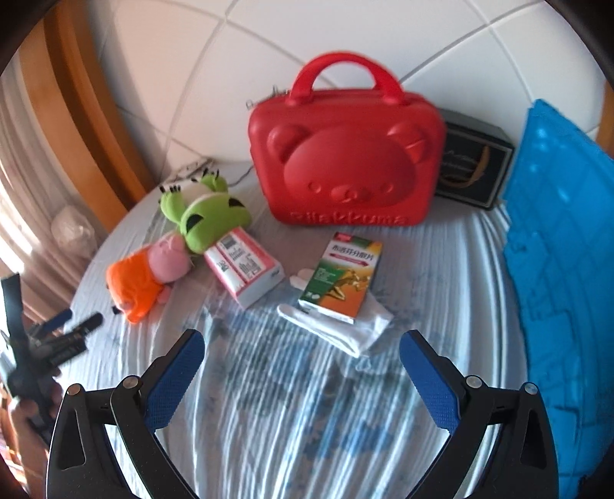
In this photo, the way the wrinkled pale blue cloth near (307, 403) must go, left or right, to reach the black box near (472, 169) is right.
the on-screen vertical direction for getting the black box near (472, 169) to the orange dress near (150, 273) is down
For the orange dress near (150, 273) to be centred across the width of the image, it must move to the right.
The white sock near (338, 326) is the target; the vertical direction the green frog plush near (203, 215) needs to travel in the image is down.
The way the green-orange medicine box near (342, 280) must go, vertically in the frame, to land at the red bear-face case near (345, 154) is up.
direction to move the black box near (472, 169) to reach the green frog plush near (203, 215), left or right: left
